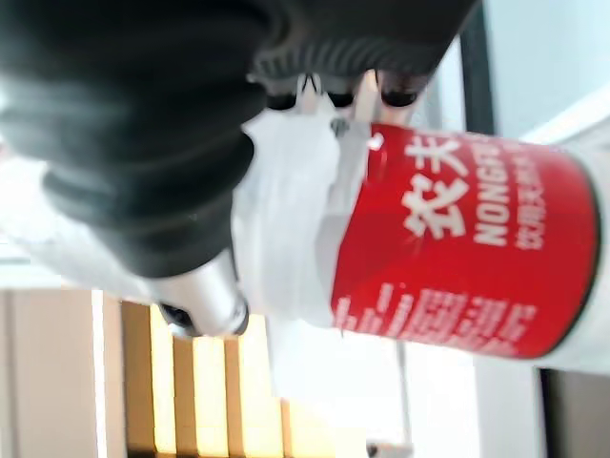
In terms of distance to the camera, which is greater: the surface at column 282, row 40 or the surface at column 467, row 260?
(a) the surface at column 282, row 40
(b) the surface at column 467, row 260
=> (b) the surface at column 467, row 260
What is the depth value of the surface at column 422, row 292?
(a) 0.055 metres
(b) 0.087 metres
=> (b) 0.087 metres
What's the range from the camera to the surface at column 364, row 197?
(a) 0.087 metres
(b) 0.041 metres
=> (a) 0.087 metres
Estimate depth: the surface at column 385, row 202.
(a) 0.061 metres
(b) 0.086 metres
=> (b) 0.086 metres
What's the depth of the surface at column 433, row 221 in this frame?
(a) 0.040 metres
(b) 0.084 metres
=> (b) 0.084 metres
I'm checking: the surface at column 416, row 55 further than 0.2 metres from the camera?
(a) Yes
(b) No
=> (b) No
